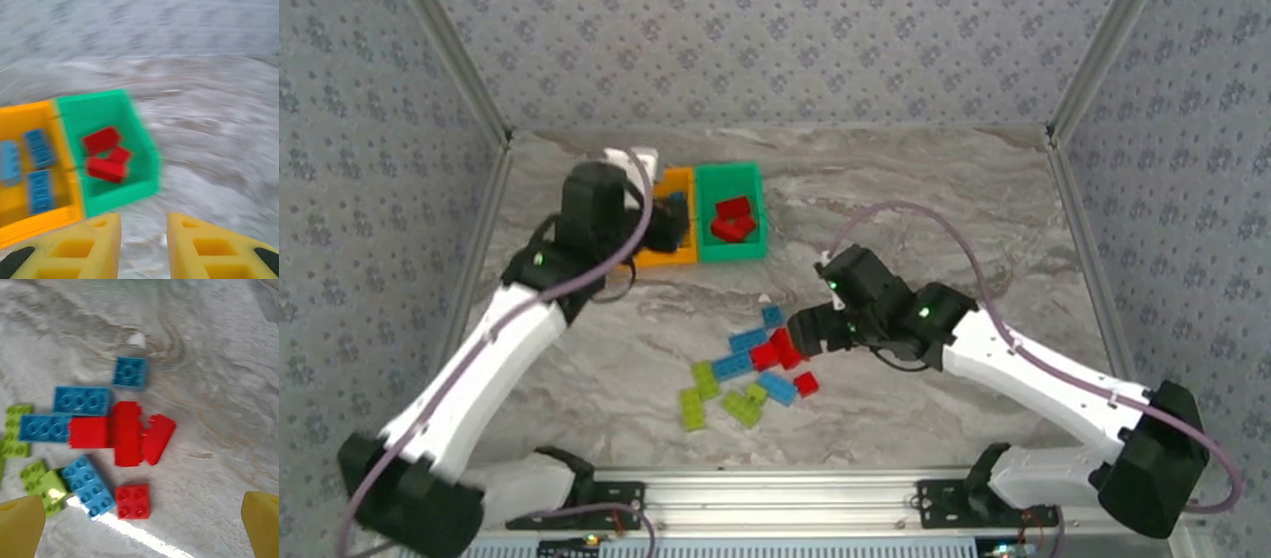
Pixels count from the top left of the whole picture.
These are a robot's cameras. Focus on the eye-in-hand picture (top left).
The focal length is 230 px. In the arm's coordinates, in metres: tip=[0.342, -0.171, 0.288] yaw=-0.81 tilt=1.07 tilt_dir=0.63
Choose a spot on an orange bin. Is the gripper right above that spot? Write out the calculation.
Orange bin: at (20, 225)
Spot straight below the gripper: (98, 275)
Gap right in the image ≈ -0.104 m
Gap up in the image ≈ 0.048 m
Image right, in the arm's axes = (cos(yaw), sin(yaw)) = (cos(-0.81), sin(-0.81)) = (0.689, -0.724)
Image up, in the arm's axes = (-sin(yaw), cos(yaw)) = (0.724, 0.689)
Move = gap right · image right + gap up · image up = -0.104 · (0.689, -0.724) + 0.048 · (0.724, 0.689) = (-0.037, 0.108) m
Target = tip + move = (0.342, -0.171) + (-0.037, 0.108) = (0.305, -0.063) m
Distance to move = √((-0.037)² + 0.108²) = 0.114 m
Lined up (within 0.02 m)? 0.114 ≥ 0.02, so no
